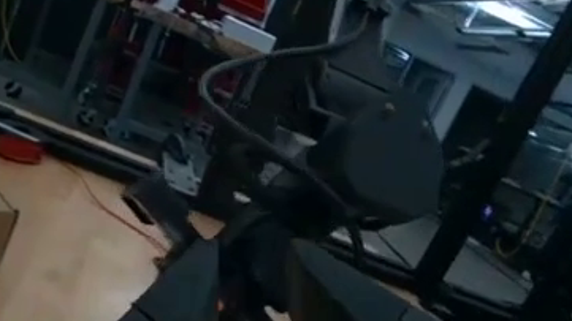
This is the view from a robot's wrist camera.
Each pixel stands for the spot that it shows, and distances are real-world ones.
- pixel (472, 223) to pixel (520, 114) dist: 17.2 centimetres
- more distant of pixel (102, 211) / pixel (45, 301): pixel (102, 211)
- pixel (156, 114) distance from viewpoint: 317.7 centimetres
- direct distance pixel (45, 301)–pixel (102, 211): 21.4 centimetres
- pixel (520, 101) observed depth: 79.5 centimetres
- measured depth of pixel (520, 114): 79.3 centimetres
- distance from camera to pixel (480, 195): 81.1 centimetres
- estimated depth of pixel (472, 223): 82.0 centimetres
